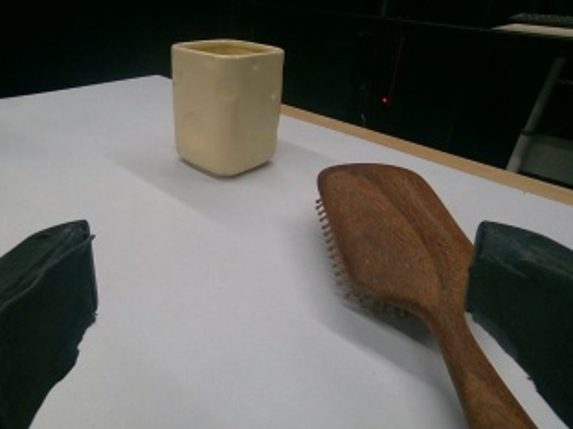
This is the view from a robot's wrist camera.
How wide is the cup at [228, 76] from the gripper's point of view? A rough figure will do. 10 cm
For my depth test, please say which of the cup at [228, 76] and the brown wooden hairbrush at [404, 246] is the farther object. the cup
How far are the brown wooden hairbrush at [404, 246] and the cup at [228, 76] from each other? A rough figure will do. 19 cm
